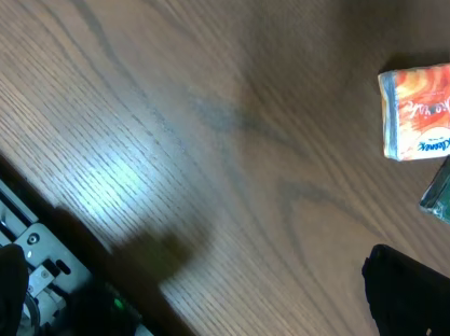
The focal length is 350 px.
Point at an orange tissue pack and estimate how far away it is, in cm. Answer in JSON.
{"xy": [419, 89], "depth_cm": 27.1}
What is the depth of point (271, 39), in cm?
30.4
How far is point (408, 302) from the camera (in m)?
0.077
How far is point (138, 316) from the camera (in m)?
0.300
